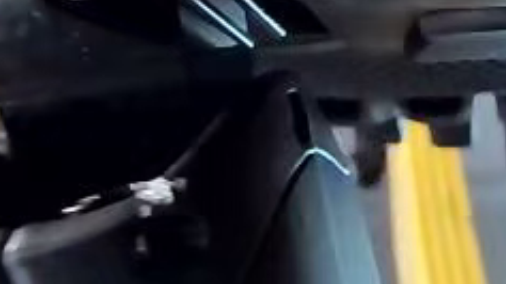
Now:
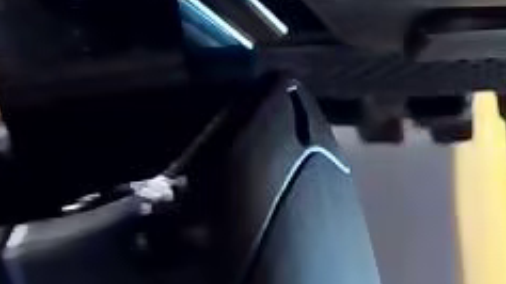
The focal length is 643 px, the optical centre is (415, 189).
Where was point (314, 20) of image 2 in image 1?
on the gripper
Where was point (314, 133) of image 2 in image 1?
on the gripper
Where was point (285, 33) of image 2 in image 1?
on the gripper
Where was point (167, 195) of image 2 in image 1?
on the gripper
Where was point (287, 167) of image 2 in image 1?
on the gripper
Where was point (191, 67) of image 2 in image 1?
on the gripper
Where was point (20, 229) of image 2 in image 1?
on the gripper
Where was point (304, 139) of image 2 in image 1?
on the gripper
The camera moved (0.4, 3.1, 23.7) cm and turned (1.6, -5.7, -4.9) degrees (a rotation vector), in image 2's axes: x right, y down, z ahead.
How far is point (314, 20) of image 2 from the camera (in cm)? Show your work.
Same point in image 1: it moves with the camera, so can't triangulate
Depth: about 6.7 cm
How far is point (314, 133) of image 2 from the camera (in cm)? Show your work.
Same point in image 1: it moves with the camera, so can't triangulate
Depth: about 7.6 cm
